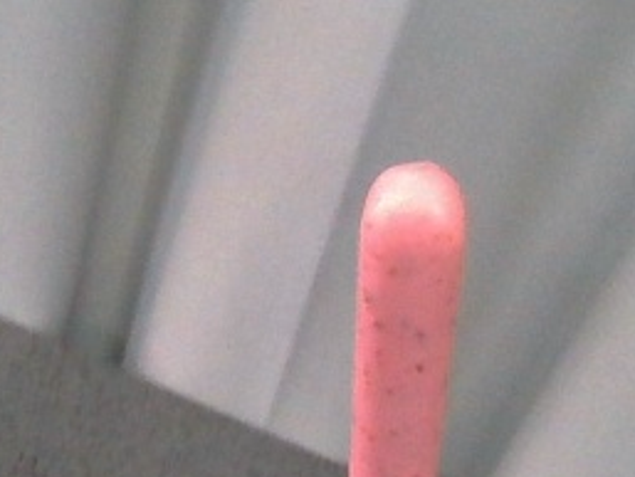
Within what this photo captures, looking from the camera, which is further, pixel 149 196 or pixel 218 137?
pixel 149 196

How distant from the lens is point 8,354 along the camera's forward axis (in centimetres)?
48.4

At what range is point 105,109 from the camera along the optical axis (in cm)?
42.6

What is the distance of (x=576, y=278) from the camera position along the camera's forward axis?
1.432ft

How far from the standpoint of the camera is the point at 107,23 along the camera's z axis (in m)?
0.403

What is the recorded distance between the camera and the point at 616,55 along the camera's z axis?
0.384 metres

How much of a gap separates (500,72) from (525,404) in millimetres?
172

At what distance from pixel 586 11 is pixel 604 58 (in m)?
0.023

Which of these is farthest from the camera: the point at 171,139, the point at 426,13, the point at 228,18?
the point at 171,139

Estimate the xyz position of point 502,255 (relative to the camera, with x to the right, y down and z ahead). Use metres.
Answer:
(0.078, 0.008, 0.422)

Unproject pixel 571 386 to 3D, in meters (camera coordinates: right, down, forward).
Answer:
(0.113, 0.066, 0.441)

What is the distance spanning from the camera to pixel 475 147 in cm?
38.6

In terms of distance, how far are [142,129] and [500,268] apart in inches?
6.71

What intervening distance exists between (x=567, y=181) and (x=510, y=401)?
115 mm

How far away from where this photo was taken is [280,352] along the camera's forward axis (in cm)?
43.4

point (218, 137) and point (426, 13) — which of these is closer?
point (426, 13)

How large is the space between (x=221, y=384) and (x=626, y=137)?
208 mm

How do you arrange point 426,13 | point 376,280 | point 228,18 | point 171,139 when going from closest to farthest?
point 376,280, point 426,13, point 228,18, point 171,139

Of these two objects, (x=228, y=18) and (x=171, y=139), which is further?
(x=171, y=139)

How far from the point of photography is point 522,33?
364mm

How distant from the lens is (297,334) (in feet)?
1.399

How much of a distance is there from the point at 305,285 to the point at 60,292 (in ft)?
0.432

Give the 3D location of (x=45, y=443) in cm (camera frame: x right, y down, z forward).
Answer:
(-13.8, 10.4, 48.5)
